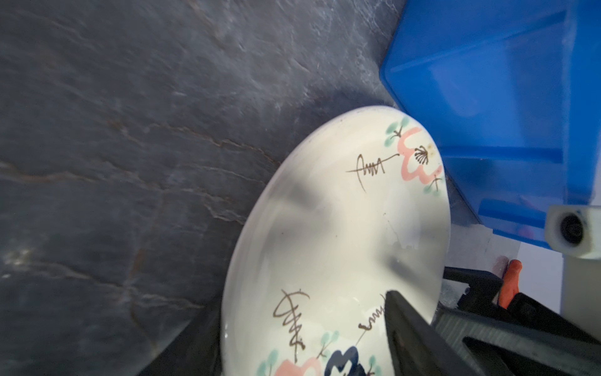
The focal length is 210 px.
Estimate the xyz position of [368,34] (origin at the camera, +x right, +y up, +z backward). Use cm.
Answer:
(4.2, 9.2, -14.0)

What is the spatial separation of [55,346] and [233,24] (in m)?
0.129

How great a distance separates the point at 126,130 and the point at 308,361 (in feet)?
0.453

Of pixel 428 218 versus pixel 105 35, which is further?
pixel 428 218

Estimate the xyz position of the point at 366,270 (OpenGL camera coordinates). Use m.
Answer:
(0.044, -0.057, -0.151)

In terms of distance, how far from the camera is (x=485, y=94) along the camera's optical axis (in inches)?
4.65

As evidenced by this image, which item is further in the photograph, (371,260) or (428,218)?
(428,218)

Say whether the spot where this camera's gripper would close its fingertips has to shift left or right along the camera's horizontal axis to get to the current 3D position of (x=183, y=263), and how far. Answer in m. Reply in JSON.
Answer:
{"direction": "left", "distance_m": 0.052}

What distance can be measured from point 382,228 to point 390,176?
0.116 ft

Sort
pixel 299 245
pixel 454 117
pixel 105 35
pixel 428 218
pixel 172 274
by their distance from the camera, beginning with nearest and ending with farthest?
pixel 105 35 → pixel 172 274 → pixel 299 245 → pixel 454 117 → pixel 428 218

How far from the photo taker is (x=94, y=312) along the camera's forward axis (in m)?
0.077

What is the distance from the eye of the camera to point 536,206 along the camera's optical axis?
20.5cm

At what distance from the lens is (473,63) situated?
10.6 centimetres

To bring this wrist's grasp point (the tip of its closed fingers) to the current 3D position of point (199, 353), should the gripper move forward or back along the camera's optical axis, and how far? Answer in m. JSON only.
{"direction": "back", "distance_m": 0.024}

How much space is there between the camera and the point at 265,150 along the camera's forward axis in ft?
0.352

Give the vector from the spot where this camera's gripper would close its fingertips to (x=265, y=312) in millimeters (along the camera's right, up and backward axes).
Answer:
(-18, -5, -5)

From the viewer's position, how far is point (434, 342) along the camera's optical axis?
66 mm

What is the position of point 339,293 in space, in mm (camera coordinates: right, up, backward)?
(22, -66, -137)

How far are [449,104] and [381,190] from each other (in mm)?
68

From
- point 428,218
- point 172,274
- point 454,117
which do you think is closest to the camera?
point 172,274

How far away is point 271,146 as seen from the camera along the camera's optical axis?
0.357 ft

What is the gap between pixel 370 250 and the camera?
150mm

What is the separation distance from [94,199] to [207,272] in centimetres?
5.0

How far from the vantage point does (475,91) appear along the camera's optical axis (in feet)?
0.392

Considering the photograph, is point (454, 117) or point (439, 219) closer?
point (454, 117)

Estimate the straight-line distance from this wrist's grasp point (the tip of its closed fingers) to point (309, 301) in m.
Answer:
0.031

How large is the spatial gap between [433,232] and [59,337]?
22.2cm
